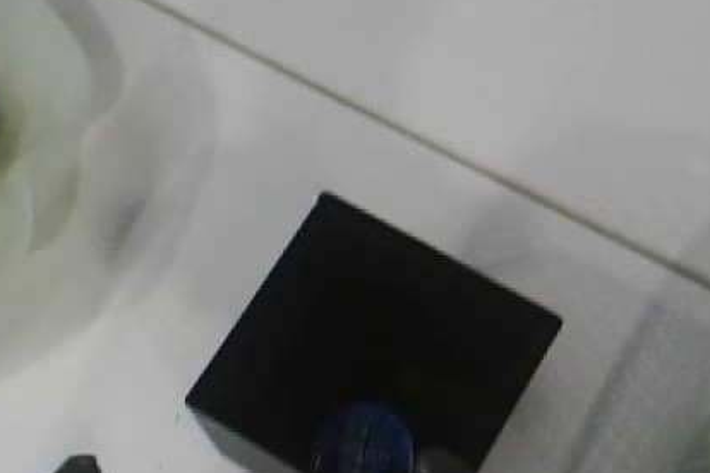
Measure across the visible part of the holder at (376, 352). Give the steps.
Real span ≈ 7.1 cm
Edge pixels: (253, 299), (491, 448)
Span in pixels = √((491 − 253)² + (448 − 299)²) = 281 px
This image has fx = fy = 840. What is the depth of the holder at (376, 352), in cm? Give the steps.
Depth = focal length × real span ÷ span in pixels = 840 × 7.1 ÷ 281 = 21.2 cm
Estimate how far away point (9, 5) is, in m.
0.335
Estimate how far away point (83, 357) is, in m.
0.327
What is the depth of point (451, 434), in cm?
21.0
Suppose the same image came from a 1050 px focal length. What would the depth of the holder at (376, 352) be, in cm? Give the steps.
Depth = focal length × real span ÷ span in pixels = 1050 × 7.1 ÷ 281 = 26.5 cm
